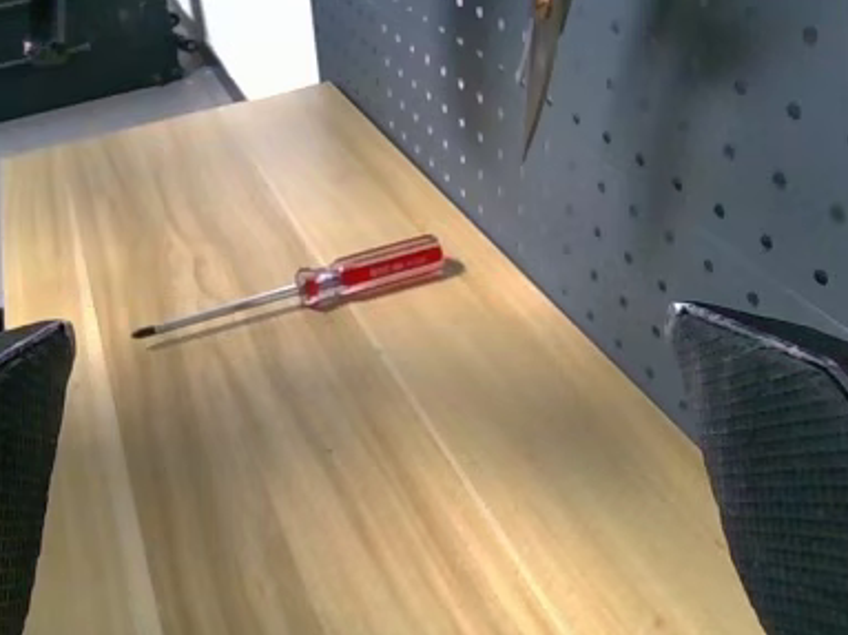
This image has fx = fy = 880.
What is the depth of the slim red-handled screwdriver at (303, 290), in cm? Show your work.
Physical size ≈ 17.2 cm
Edges: (136, 337), (441, 252)
Size in pixels = √((441 - 136)² + (337 - 252)²) = 317 px
Distance from the camera = focal length × physical size / size in pixels = 880 × 17.2 / 317 = 47.7 cm
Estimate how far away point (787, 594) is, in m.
0.080
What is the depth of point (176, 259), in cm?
52.9
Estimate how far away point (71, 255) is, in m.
0.551
